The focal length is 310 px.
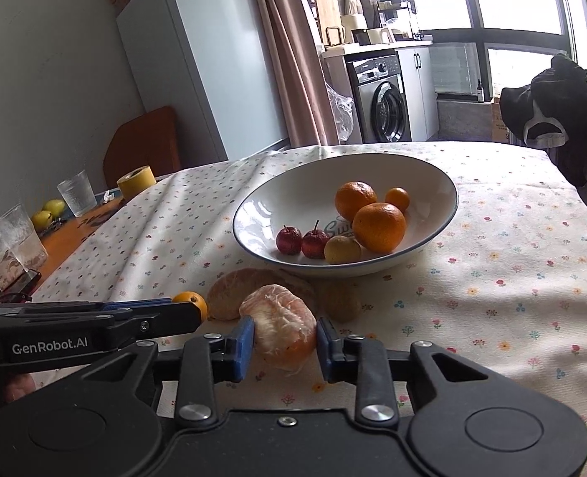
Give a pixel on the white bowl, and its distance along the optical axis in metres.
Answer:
(437,181), 0.267 metres

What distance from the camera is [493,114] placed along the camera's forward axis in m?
1.787

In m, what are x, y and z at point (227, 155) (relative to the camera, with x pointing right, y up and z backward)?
(-0.235, 0.299, -1.075)

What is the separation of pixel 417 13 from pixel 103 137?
251.4cm

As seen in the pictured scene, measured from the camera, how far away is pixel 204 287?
27.5 cm

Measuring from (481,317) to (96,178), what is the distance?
1.483 m

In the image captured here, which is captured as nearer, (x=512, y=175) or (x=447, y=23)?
(x=512, y=175)

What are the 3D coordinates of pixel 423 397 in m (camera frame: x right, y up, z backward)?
(0.034, -0.040, -0.067)

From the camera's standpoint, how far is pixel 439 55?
214.6 cm

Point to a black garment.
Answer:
[554, 110]

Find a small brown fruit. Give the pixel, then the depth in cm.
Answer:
(343, 303), 20.0 cm

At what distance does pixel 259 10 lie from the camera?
100.2 centimetres

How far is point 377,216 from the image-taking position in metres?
0.229

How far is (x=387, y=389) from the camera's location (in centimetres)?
6.4

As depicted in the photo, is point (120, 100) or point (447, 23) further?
point (447, 23)

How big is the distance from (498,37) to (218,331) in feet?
9.143

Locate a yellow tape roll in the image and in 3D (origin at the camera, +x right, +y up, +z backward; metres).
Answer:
(136, 179), at (-0.315, 0.120, -0.564)

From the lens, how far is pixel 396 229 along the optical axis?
0.224m

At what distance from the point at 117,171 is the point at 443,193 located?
1308 millimetres

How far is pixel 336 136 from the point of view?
1.341 m

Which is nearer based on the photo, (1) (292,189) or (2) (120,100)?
(1) (292,189)
